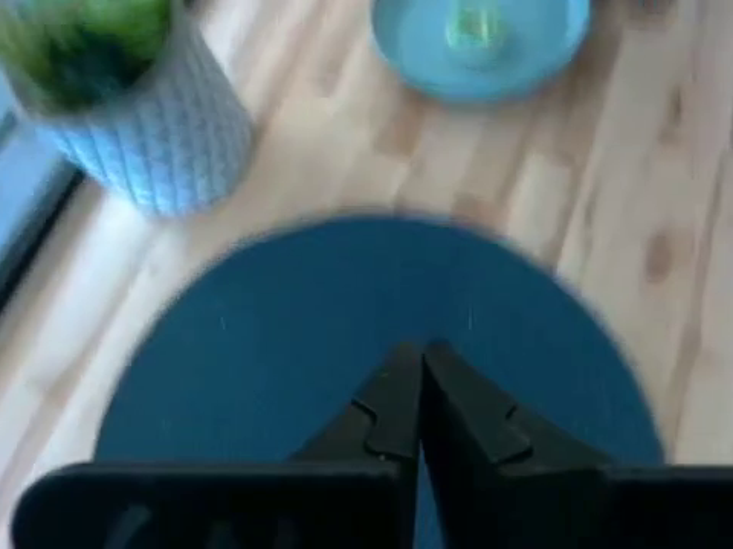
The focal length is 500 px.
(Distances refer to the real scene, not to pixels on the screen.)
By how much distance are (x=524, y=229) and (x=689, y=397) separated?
0.156m

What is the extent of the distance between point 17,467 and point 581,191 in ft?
1.542

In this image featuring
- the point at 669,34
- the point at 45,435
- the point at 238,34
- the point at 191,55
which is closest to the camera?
the point at 191,55

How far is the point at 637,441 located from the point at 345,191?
27.5 cm

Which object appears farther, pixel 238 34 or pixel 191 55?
pixel 238 34

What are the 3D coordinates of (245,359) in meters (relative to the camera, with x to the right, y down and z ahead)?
(-0.090, 0.063, 0.368)

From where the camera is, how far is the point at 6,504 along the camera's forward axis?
0.359 meters

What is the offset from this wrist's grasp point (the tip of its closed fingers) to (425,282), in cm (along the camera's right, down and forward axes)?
(3.1, -1.4, 25.7)

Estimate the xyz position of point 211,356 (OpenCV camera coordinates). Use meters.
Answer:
(-0.116, 0.061, 0.373)

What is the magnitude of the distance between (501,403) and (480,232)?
12.25 inches

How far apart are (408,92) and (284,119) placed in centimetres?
11.2

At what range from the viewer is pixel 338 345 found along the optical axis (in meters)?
0.360

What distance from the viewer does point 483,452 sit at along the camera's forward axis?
62 millimetres

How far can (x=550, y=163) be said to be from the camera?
0.386m

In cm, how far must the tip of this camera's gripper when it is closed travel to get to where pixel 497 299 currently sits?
25.7

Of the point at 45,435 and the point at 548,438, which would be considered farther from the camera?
the point at 45,435

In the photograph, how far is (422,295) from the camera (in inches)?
14.31

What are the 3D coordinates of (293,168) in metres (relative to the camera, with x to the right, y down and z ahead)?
(-0.061, -0.090, 0.423)

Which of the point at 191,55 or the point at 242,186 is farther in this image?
the point at 242,186

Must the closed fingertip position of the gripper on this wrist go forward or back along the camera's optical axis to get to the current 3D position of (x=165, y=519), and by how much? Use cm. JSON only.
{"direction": "back", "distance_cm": 7.4}

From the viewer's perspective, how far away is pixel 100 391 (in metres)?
0.378

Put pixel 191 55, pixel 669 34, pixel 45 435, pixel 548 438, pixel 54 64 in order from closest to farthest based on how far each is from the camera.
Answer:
pixel 548 438
pixel 54 64
pixel 191 55
pixel 45 435
pixel 669 34

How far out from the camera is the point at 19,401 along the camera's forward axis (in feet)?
1.268

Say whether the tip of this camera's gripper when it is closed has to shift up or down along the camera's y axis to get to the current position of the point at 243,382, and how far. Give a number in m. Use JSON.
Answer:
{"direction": "down", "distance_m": 0.058}

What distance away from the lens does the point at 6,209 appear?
1.574 ft

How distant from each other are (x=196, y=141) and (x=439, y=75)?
212 mm

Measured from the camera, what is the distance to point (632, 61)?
0.407 metres
